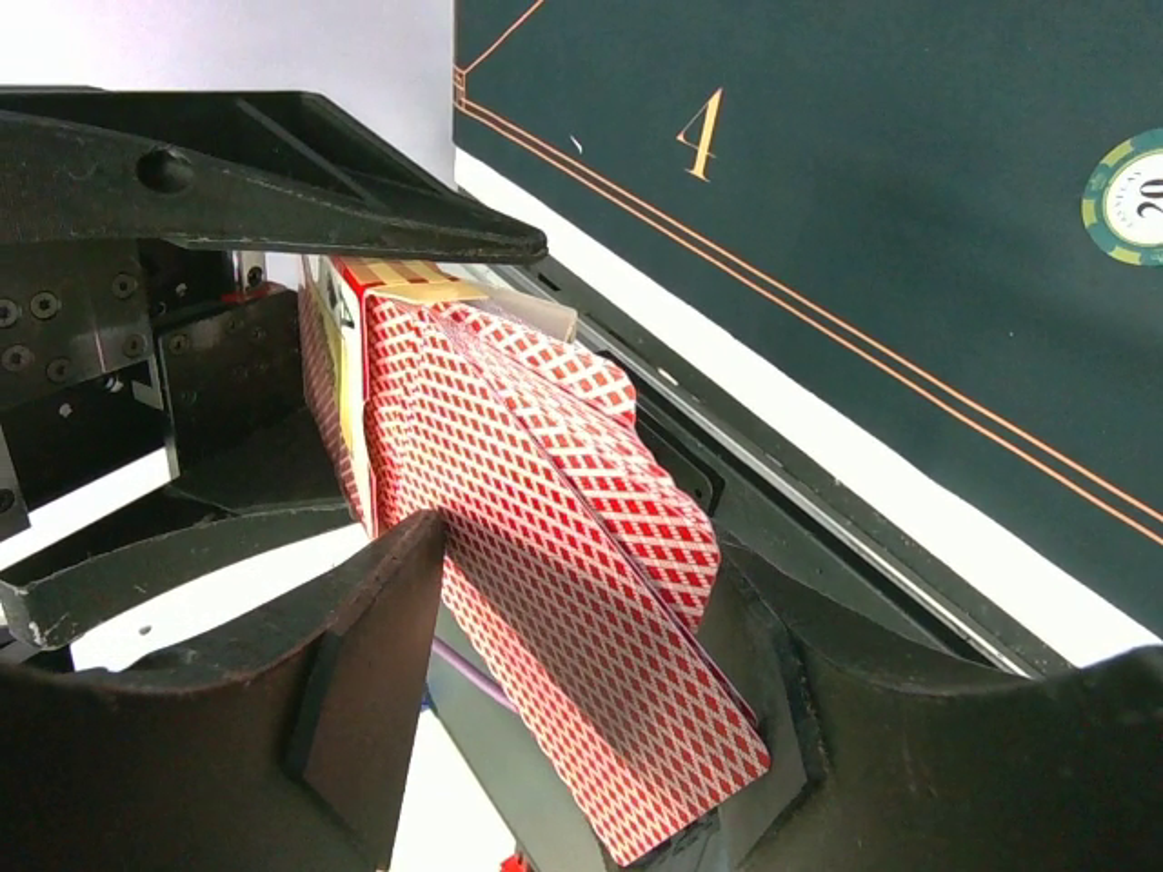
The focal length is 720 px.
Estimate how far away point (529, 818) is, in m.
0.608
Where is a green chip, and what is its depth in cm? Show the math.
Position in the image: (1129, 198)
Edge pixels: (1121, 144), (1121, 260)
Size in pixels = 260 - 144 = 116 px
True size ≈ 3.5 cm
Distance from the camera = focal length · true size / size in pixels = 720 · 3.5 / 116 = 21.7 cm
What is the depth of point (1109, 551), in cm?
25.8
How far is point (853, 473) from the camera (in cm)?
34.4
